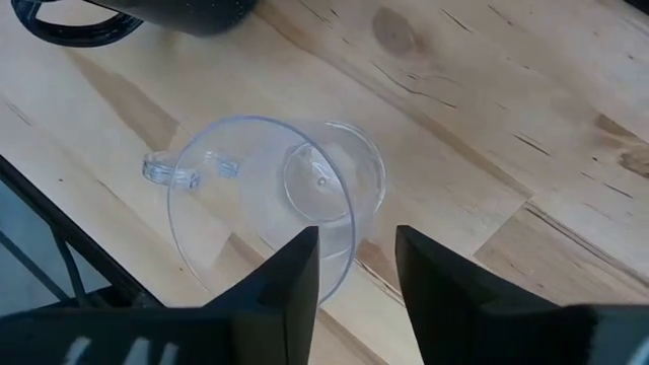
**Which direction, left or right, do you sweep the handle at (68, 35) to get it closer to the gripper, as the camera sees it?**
right

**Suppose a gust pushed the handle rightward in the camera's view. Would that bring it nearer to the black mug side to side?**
yes

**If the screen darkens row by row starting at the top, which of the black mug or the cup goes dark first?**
the black mug

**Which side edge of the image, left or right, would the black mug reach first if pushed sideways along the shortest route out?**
left

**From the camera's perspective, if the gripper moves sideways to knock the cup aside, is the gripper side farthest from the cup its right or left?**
right

